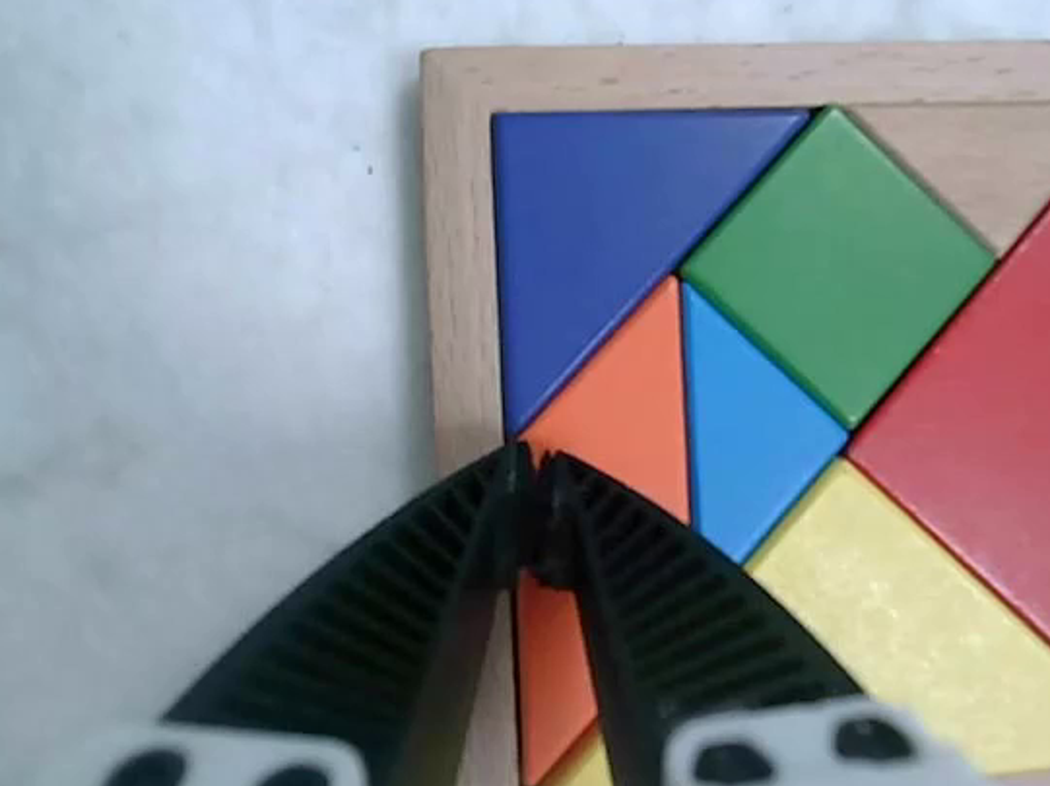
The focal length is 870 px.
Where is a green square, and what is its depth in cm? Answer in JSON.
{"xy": [835, 266], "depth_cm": 13.1}
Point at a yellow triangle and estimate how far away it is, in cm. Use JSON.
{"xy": [913, 616], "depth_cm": 13.1}
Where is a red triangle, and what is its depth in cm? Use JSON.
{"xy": [1029, 458], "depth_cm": 13.4}
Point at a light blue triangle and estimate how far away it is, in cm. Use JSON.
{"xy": [748, 441], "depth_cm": 12.8}
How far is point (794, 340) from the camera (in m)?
0.129
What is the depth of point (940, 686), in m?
0.132
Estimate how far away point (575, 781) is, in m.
0.125
